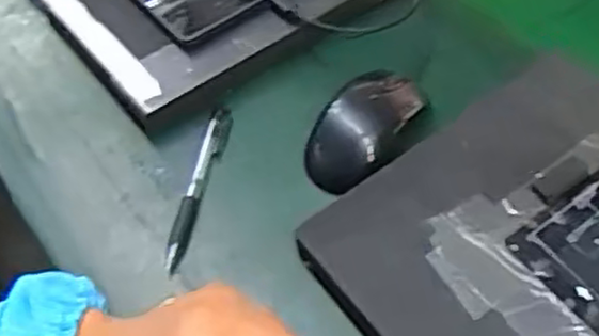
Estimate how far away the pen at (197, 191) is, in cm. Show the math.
Opposite edges: (227, 108), (168, 275)
Actual size parallel to the image plane ≈ 12.2 cm
Apparent size = sqrt((227 - 168)^2 + (275 - 108)^2) = 177 px
Focal length ≈ 760 px
Depth = focal length * actual size / apparent size = 760 * 12.2 / 177 = 52.4 cm
